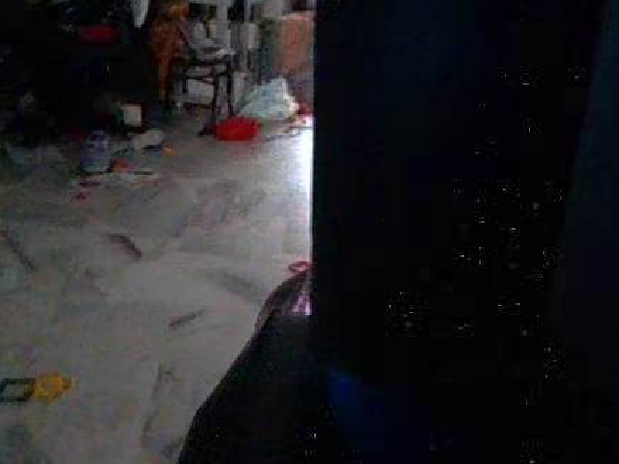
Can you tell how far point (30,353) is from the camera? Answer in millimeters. 1247 mm
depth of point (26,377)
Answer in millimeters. 1182 mm
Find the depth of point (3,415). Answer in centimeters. 108.9 cm
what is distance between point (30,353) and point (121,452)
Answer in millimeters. 365 mm
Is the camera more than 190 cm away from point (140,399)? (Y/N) N
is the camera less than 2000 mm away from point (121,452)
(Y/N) Y
